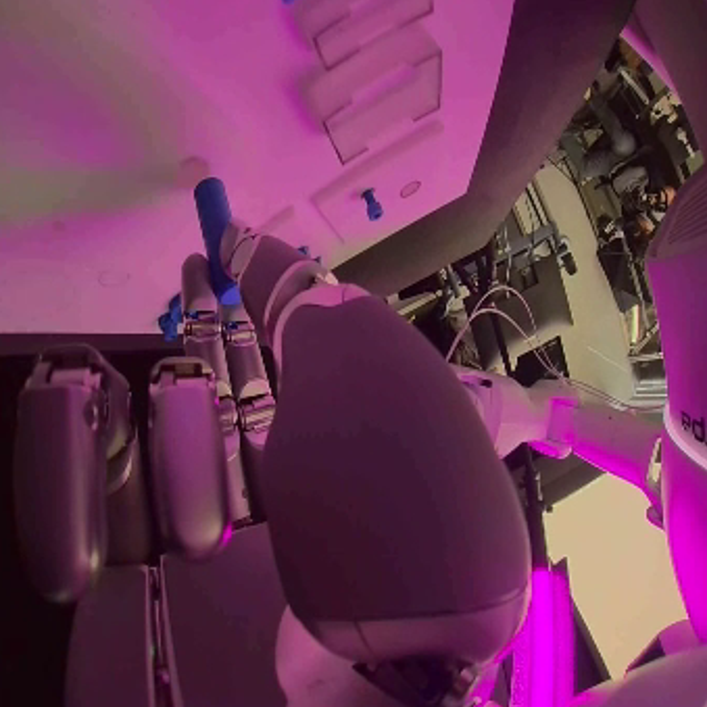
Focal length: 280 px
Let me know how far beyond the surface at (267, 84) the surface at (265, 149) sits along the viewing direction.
4 centimeters
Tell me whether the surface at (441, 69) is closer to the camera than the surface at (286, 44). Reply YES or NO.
NO
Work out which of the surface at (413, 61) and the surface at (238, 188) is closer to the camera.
the surface at (413, 61)
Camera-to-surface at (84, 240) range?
11 centimeters
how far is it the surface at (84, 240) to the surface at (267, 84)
13 centimeters
